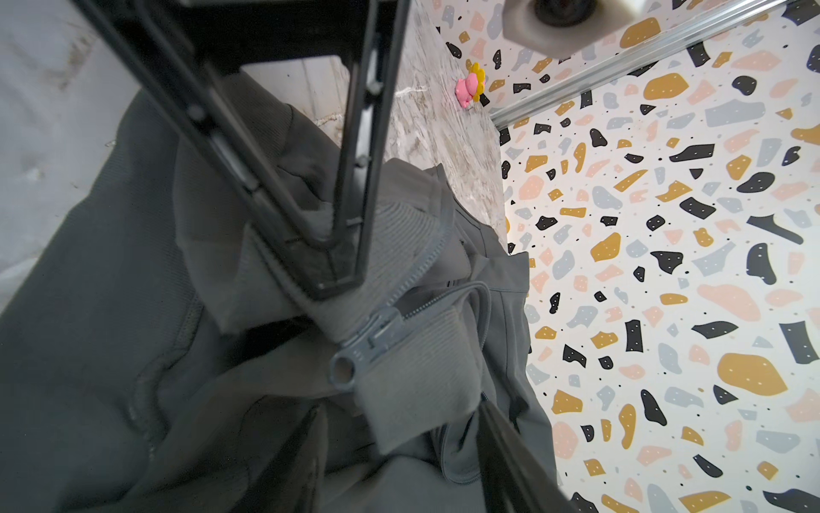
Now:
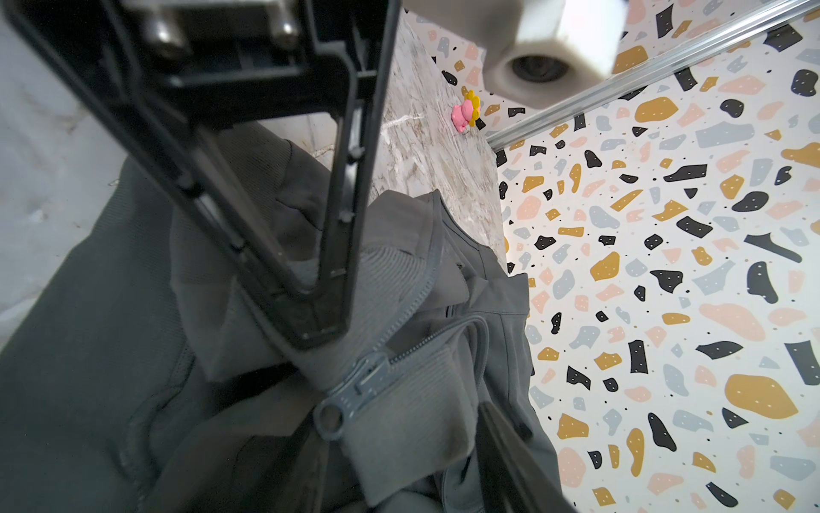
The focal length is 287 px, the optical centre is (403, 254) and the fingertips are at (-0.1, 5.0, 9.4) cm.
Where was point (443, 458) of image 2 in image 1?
[451, 410]
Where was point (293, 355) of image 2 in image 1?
[308, 306]
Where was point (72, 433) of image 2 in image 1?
[81, 388]
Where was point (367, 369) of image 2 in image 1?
[380, 324]
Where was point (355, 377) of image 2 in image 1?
[369, 331]
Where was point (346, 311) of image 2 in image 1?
[362, 262]
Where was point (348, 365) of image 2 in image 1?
[362, 319]
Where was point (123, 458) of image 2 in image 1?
[132, 412]
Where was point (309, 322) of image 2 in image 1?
[325, 272]
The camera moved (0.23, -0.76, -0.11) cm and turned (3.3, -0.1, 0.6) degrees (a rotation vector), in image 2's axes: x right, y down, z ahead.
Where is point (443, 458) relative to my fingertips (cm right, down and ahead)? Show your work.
Same point in image 1: (451, 410)
Lens distortion: small, but non-square pixels can throw off triangulation
Depth by eye ~ 10.0 cm
Right of the camera ~ 1.4 cm
Down from the camera ~ 6.6 cm
From the fingertips = (right, down, depth) - fingertips = (1.4, 6.6, 10.0) - (-0.1, 5.0, 9.4) = (1.5, 1.6, 0.6) cm
Between the fingers? maybe
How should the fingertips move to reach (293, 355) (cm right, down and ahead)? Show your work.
Same point in image 1: (308, 306)
Lens distortion: small, but non-square pixels can throw off triangulation
Depth by eye ~ 8.0 cm
Right of the camera ~ -3.1 cm
Down from the camera ~ 2.6 cm
From the fingertips = (right, down, depth) - fingertips = (-3.1, 2.6, 8.0) - (-0.1, 5.0, 9.4) = (-3.0, -2.4, -1.4) cm
Between the fingers? no
